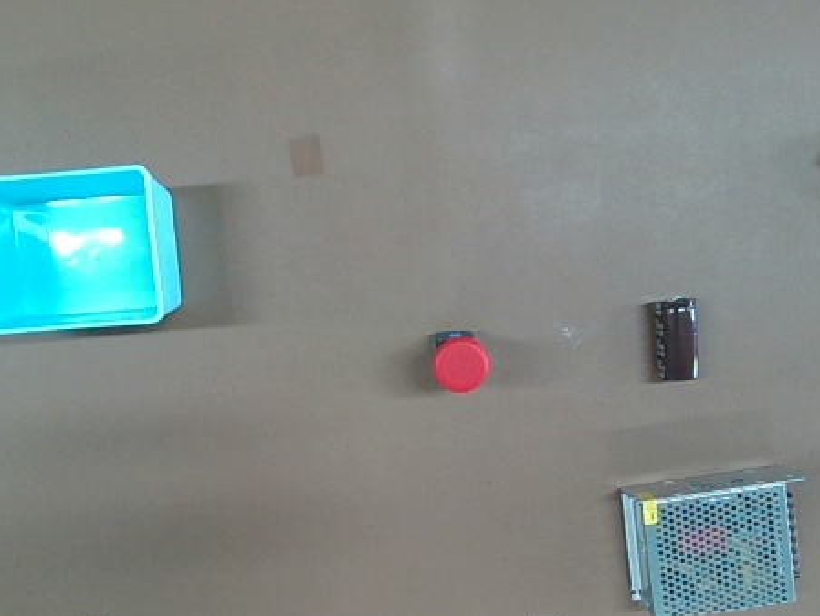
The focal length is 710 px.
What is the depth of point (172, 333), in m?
0.56
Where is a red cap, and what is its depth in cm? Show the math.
Location: (462, 359)
Edge pixels: (462, 337), (462, 392)
Apparent span = 392 - 337 = 55 px
Actual span ~ 3.8 cm
Depth = focal length * actual span / apparent span = 710 * 3.8 / 55 = 49.1 cm
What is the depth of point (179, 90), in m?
0.54
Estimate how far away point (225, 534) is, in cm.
58.6
